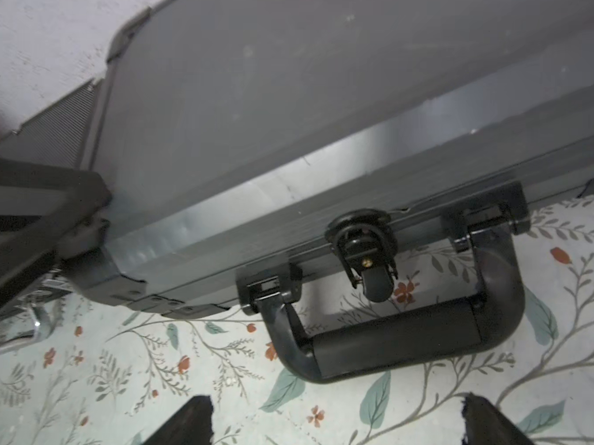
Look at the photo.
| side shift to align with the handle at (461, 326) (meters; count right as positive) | +0.061 |
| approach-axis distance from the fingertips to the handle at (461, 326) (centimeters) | 5.4 |
